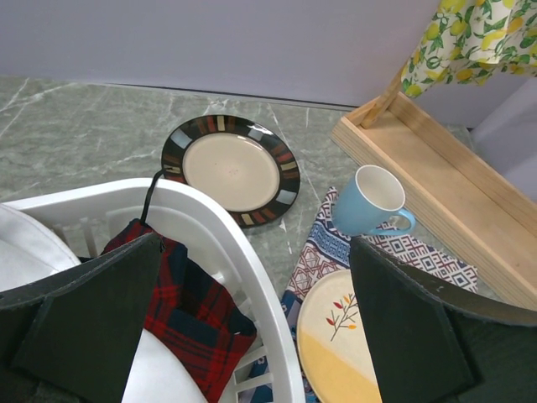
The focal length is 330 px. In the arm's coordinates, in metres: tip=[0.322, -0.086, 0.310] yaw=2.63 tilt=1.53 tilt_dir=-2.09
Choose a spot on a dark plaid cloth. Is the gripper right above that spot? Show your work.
Dark plaid cloth: pixel (211, 329)
Spot straight below the gripper: (208, 326)
Error right in the picture ≈ 0.004 m
Error up in the picture ≈ -0.003 m
Picture right, in the arm's axes = (cos(yaw), sin(yaw)) = (cos(2.63), sin(2.63)) = (-0.872, 0.490)
Picture up, in the arm's axes = (-sin(yaw), cos(yaw)) = (-0.490, -0.872)
Move = error right × picture right + error up × picture up = 0.004 × (-0.872, 0.490) + (-0.003) × (-0.490, -0.872) = (-0.002, 0.005) m
New position = tip + move = (0.322, -0.086) + (-0.002, 0.005) = (0.320, -0.081) m
Distance to move = √((-0.002)² + 0.005²) = 0.005 m
Lined up (within 0.02 m)? 0.005 < 0.02, so yes
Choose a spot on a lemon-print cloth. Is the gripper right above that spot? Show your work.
Lemon-print cloth: pixel (474, 39)
Spot straight below the gripper: (208, 326)
Error right in the picture ≈ 0.276 m
Error up in the picture ≈ 0.344 m
Picture right, in the arm's axes = (cos(yaw), sin(yaw)) = (cos(2.63), sin(2.63)) = (-0.872, 0.490)
Picture up, in the arm's axes = (-sin(yaw), cos(yaw)) = (-0.490, -0.872)
Move = error right × picture right + error up × picture up = 0.276 × (-0.872, 0.490) + 0.344 × (-0.490, -0.872) = (-0.409, -0.165) m
New position = tip + move = (0.322, -0.086) + (-0.409, -0.165) = (-0.087, -0.251) m
Distance to move = √((-0.409)² + (-0.165)²) = 0.441 m
Lined up (within 0.02 m)? 0.441 ≥ 0.02, so no
